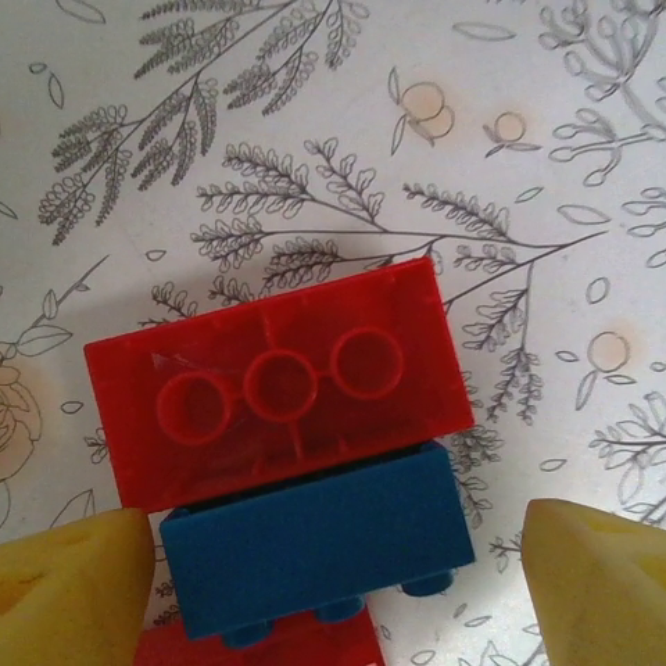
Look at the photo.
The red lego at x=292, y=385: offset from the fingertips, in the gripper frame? left: 8 millimetres, up: 22 millimetres and forward: 12 millimetres
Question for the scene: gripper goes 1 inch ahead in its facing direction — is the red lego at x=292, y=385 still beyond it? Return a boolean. false
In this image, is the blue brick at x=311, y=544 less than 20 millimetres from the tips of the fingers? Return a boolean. true
